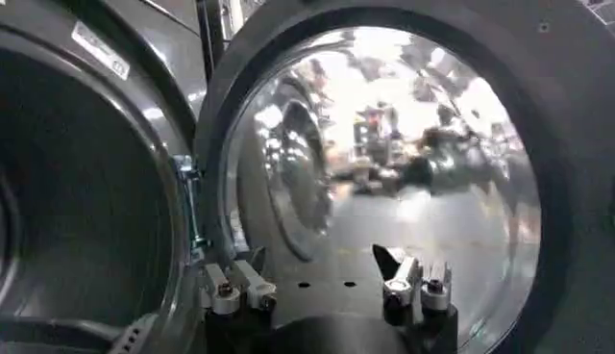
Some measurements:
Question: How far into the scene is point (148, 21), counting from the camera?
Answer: 47.4 cm or so.

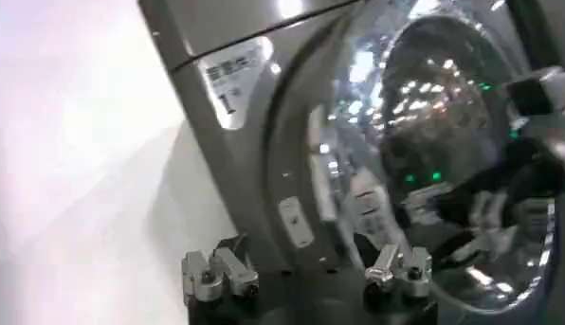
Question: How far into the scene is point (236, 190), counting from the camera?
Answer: 50.5 cm or so.

